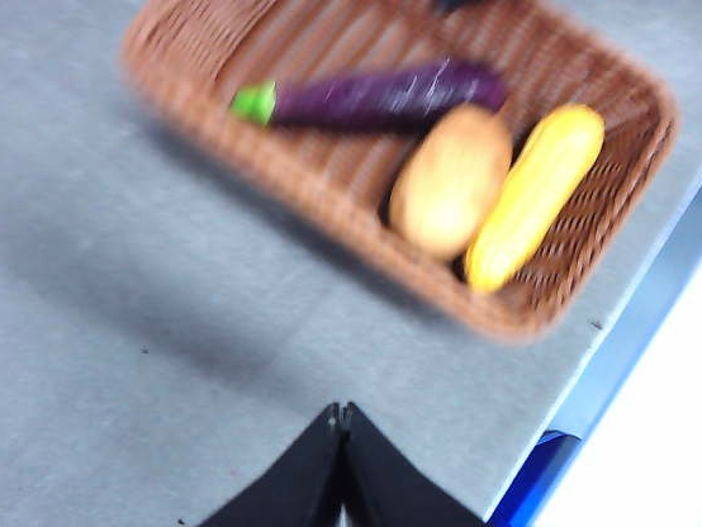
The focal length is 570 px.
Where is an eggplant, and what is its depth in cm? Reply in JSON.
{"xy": [406, 100], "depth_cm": 38.6}
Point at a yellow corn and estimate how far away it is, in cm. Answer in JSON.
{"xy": [561, 151], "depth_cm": 36.6}
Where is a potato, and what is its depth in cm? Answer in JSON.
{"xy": [446, 190], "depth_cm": 35.7}
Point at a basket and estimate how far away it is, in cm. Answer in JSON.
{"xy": [193, 51], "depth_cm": 42.1}
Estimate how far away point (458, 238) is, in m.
0.367
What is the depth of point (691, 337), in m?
0.416
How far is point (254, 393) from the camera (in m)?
0.405
